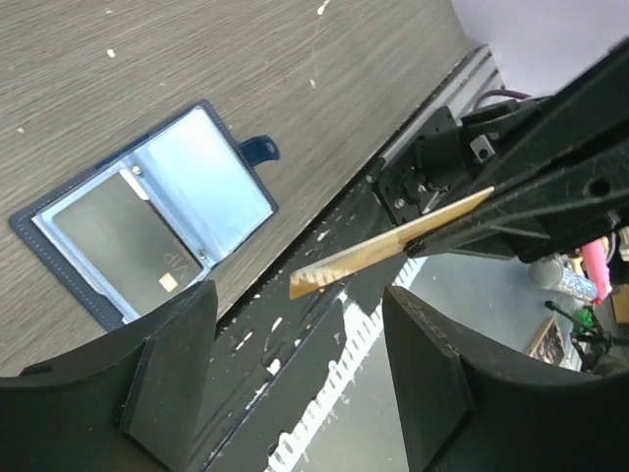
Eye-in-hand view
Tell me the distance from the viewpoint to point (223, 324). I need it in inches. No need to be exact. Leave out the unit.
12
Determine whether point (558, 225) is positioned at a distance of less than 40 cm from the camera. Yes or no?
Yes.
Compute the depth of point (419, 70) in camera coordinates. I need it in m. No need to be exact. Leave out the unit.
0.54
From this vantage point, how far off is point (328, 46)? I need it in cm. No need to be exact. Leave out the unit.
43
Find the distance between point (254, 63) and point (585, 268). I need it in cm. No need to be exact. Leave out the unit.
77
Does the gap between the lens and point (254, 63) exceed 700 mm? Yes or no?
No.
